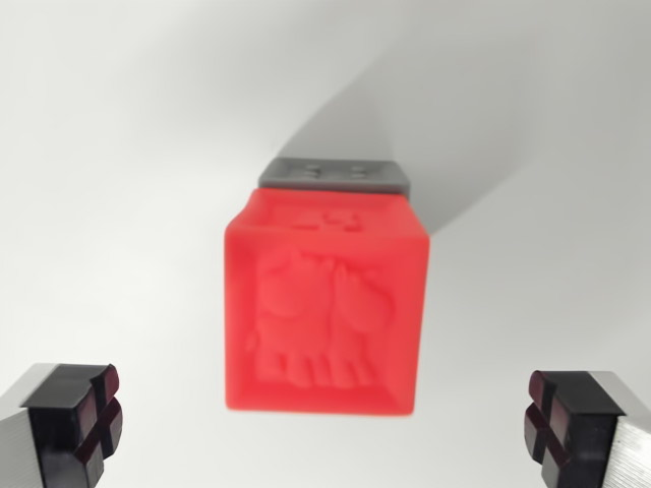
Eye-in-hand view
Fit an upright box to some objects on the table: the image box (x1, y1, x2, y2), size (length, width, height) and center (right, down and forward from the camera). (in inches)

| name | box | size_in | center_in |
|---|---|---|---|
| gray toy block | [258, 158, 410, 198] | [2.1, 0.2, 2.1] | [0.1, -1.1, 8.2] |

